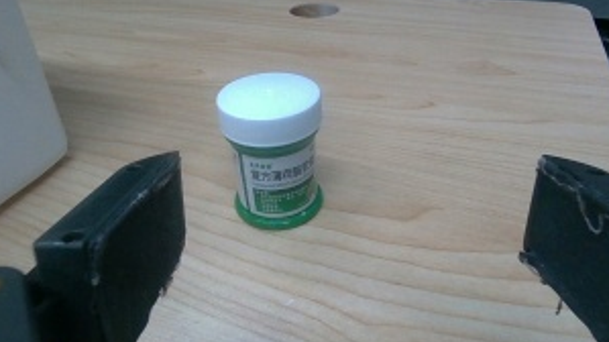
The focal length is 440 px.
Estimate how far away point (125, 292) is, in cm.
7.1
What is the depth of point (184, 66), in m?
0.34
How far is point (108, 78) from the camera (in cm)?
32.5
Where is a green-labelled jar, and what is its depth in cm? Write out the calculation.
Position in the image: (267, 102)
Endpoints: (268, 74), (271, 228)
Apparent size = √((271 − 268)² + (228 − 74)²) = 154 px
True size ≈ 6.4 cm
Distance = focal length × true size ÷ apparent size = 440 × 6.4 ÷ 154 = 18.3 cm
